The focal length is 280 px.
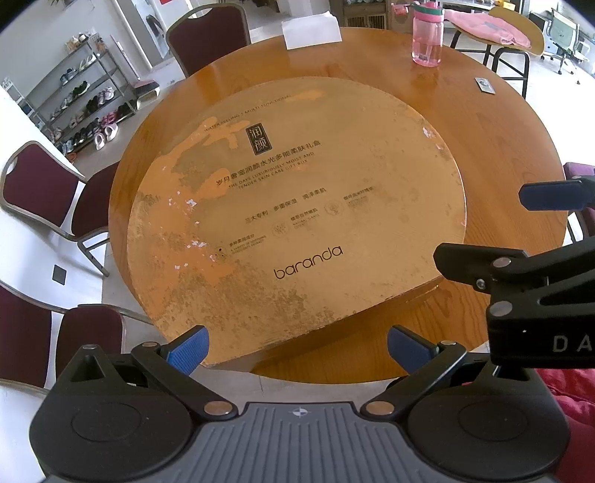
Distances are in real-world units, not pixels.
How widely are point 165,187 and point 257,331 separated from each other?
19.9cm

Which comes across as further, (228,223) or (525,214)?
(525,214)

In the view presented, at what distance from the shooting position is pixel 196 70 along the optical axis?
3.385 feet

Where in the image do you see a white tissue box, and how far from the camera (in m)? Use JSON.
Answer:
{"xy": [311, 29], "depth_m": 0.552}

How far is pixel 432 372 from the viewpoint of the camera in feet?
0.244

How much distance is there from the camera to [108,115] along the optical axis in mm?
2069

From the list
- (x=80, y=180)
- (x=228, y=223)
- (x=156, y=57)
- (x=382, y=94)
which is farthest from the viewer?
(x=156, y=57)

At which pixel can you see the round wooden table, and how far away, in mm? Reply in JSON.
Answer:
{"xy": [501, 148], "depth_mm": 357}

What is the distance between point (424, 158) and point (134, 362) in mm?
277

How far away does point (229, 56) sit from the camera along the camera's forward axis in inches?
25.88

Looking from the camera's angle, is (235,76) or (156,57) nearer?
(235,76)

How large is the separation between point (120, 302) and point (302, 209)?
142.9 centimetres

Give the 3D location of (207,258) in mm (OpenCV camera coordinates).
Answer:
(-85, -4, 243)

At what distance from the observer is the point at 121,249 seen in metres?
0.400

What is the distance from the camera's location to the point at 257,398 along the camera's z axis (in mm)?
966

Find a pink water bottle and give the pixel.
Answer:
(427,35)

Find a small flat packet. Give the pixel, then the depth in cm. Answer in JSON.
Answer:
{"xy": [485, 86], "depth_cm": 43.1}

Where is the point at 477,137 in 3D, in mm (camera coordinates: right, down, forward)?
(305, -217, 374)

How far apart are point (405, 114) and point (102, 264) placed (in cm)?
170.2

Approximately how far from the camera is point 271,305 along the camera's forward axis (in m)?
0.219

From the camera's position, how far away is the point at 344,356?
280 millimetres
